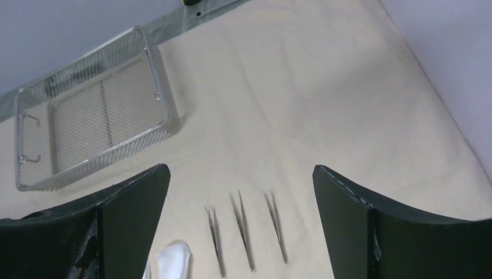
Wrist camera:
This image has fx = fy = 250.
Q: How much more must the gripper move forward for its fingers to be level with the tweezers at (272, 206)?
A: 0.104 metres
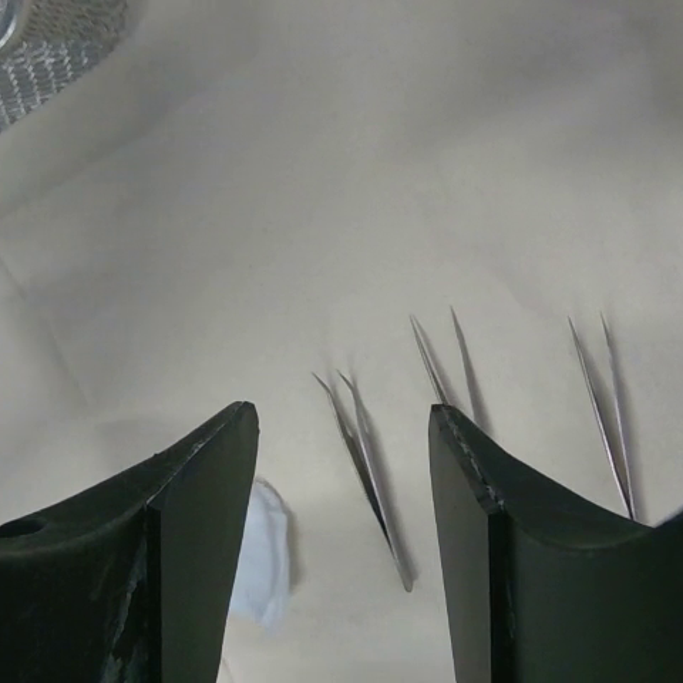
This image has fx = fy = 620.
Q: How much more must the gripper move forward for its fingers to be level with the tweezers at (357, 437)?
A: 0.067 metres
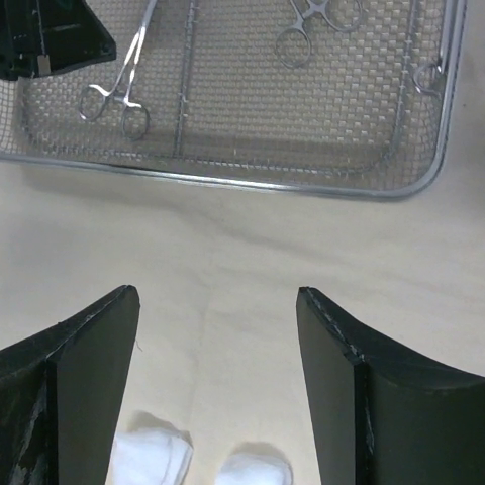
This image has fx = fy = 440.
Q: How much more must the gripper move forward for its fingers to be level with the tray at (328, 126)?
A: 0.171 metres
